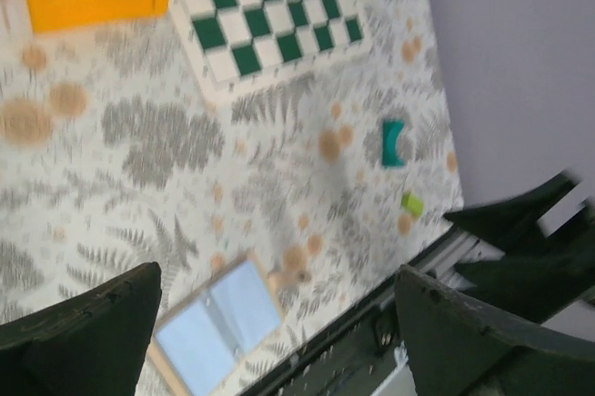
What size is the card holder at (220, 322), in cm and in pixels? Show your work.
True size: about 16.0 cm
Opposite edges: (162, 376), (273, 288)
Size in pixels = sqrt((273 - 162)^2 + (376 - 288)^2) = 142 px
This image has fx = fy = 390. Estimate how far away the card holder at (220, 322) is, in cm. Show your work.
Distance from the camera = focal length * true size / size in pixels = 390 * 16.0 / 142 = 43.9 cm
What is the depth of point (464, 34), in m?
0.73
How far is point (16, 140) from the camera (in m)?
0.31
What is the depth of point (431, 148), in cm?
73.9
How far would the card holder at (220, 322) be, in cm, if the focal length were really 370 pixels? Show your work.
Distance from the camera = focal length * true size / size in pixels = 370 * 16.0 / 142 = 41.7 cm
